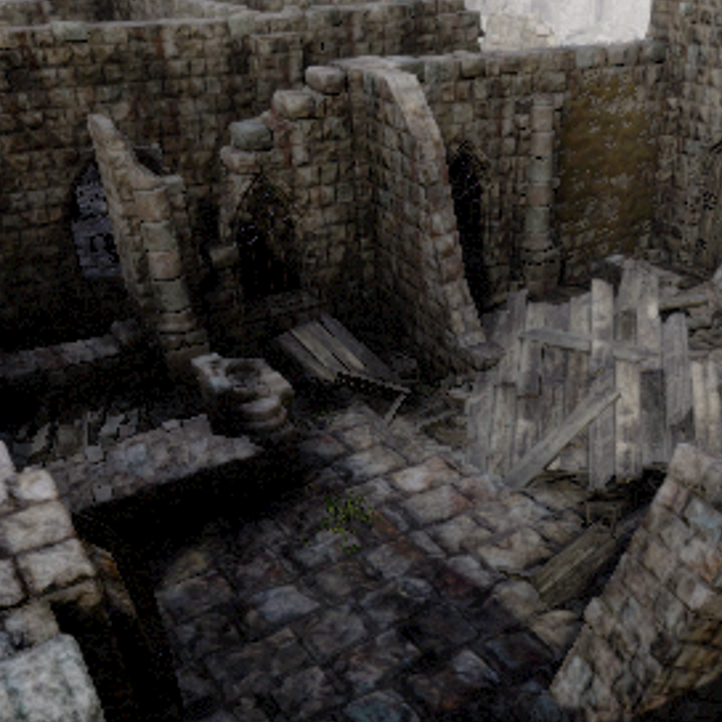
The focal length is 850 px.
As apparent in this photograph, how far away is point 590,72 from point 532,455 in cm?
1192

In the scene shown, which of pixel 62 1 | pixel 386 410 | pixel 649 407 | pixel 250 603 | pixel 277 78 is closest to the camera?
pixel 250 603

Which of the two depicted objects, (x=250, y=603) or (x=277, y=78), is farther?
(x=277, y=78)

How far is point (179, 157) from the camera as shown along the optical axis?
22.9 m

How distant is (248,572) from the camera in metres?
13.9

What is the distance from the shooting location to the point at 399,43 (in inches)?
976

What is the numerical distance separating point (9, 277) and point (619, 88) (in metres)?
16.2

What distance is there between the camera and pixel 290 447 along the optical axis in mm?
15702

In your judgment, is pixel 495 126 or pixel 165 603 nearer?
pixel 165 603

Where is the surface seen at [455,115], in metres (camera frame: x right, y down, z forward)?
(2.43, -5.79, 21.58)

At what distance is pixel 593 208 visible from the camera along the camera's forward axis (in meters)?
24.7

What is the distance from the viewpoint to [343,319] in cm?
2218

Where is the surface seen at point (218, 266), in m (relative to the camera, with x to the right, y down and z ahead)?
(-3.01, -1.95, 20.08)

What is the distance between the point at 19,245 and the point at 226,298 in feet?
17.0

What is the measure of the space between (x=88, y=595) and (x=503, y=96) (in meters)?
19.6

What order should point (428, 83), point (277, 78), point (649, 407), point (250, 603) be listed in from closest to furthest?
1. point (250, 603)
2. point (649, 407)
3. point (428, 83)
4. point (277, 78)

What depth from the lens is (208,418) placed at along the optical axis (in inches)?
609

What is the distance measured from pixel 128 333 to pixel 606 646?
1388cm

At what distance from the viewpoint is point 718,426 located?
49.2 feet

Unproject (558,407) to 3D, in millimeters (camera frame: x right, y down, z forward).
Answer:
(4034, 969, 16801)

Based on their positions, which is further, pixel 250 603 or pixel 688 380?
pixel 688 380

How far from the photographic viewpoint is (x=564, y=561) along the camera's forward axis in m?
12.8

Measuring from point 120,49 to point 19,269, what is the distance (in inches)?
219
